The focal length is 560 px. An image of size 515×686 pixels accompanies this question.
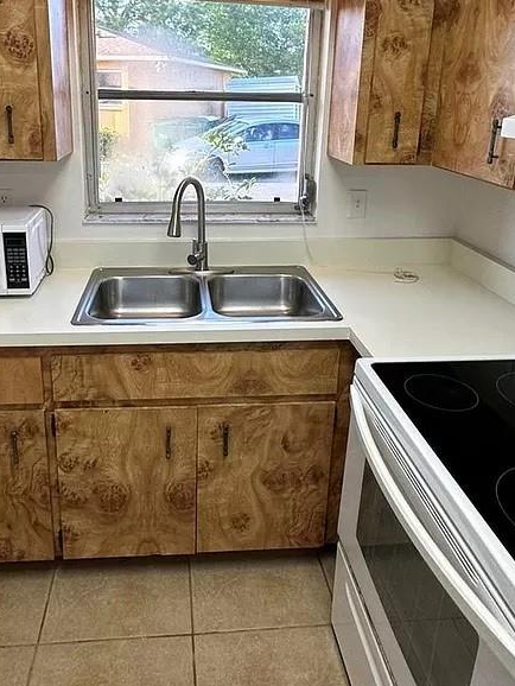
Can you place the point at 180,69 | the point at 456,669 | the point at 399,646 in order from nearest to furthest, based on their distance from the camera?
1. the point at 456,669
2. the point at 399,646
3. the point at 180,69

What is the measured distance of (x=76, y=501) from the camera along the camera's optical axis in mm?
1887

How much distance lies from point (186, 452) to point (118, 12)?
63.9 inches

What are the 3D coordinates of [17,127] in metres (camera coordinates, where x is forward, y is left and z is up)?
(1.68, 0.79, 0.71)

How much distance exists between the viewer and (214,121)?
2158 millimetres

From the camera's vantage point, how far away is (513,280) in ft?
6.63

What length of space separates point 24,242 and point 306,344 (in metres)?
0.97

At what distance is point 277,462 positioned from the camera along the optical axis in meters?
1.93

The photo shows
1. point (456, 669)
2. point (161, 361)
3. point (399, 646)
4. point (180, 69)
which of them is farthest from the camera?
point (180, 69)

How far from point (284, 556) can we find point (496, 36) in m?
1.83

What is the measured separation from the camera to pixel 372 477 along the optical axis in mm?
1489

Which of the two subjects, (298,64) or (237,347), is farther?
(298,64)

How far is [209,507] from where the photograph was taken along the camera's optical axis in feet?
6.47

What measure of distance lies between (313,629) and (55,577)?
2.84ft

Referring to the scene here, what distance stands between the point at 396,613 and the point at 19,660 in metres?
1.11

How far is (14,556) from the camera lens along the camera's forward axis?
1931 millimetres

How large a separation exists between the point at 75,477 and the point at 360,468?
0.90m

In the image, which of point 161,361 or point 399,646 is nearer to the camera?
point 399,646

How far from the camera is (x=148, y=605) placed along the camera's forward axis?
1959mm

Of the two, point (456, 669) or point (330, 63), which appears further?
point (330, 63)

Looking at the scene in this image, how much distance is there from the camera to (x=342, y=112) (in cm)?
198

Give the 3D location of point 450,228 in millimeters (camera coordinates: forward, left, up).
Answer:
(2387, -805, 505)

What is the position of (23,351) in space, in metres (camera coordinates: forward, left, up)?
(1.65, 0.71, -0.02)
